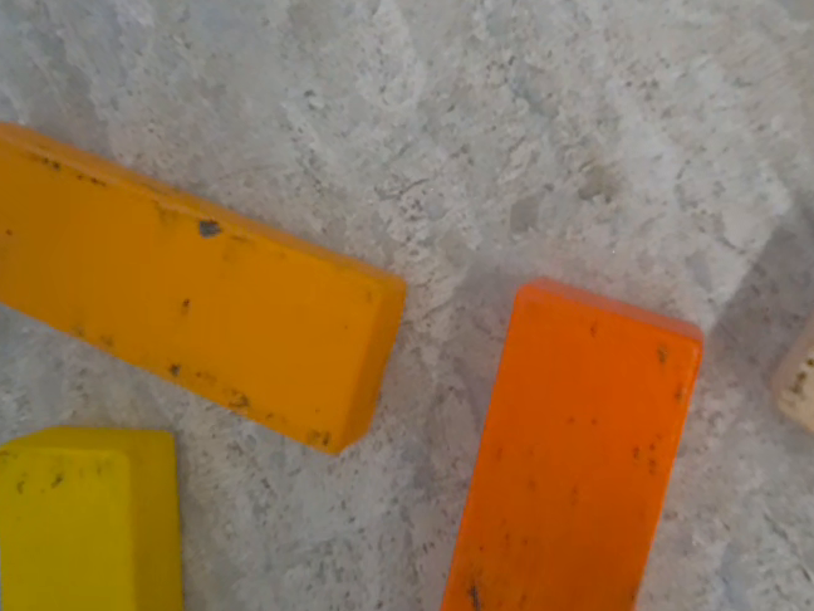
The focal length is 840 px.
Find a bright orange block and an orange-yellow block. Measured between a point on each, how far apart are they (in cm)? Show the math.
Bright orange block: pixel (599, 362), depth ≈ 12.5 cm
Orange-yellow block: pixel (264, 321), depth ≈ 13.9 cm
Offset across the image ≈ 5.4 cm
Depth offset = 13.9 − 12.5 = 1.4 cm
Straight-line distance = √(offset across the image² + depth offset²) = √(5.4² + 1.4²) = 5.6 cm
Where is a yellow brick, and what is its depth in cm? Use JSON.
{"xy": [79, 483], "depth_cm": 14.9}
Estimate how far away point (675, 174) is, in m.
0.135
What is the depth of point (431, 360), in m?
0.147
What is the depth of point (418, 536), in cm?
14.9
